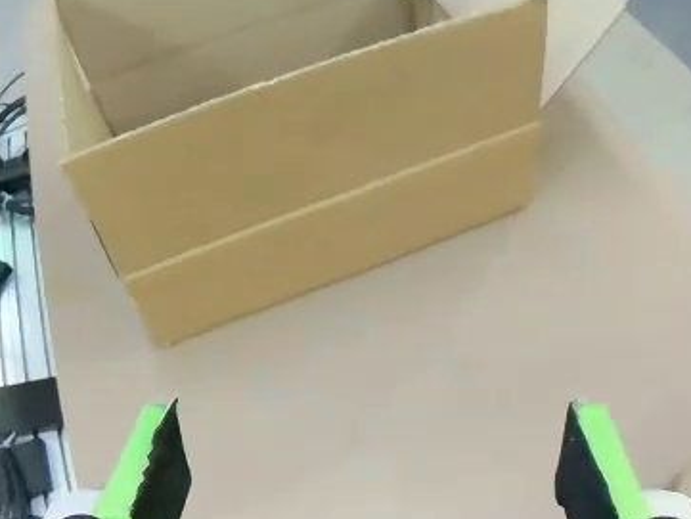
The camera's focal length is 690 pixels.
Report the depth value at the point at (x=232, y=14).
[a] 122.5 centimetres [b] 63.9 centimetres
[b]
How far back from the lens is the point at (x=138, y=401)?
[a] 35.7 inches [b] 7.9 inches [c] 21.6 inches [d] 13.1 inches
[c]
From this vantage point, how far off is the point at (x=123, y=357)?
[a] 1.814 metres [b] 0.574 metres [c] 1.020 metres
[b]
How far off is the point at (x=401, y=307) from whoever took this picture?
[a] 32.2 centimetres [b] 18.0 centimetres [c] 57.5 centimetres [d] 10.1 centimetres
[c]
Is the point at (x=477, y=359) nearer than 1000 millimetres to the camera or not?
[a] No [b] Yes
[b]
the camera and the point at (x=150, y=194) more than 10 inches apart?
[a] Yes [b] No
[a]
